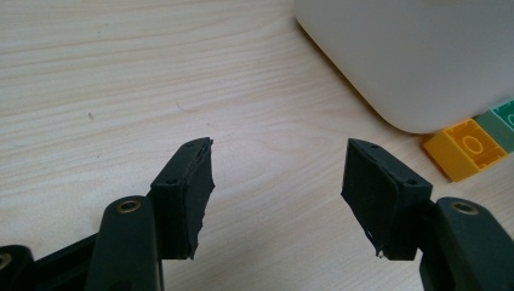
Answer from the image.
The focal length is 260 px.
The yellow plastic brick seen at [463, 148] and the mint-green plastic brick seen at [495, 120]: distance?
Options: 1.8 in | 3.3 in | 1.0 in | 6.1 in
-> 1.8 in
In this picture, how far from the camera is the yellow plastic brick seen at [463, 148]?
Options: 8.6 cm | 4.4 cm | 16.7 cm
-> 16.7 cm
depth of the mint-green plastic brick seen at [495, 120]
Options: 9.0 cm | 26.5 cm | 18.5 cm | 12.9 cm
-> 18.5 cm
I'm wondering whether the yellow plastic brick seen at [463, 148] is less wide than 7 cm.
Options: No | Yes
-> Yes
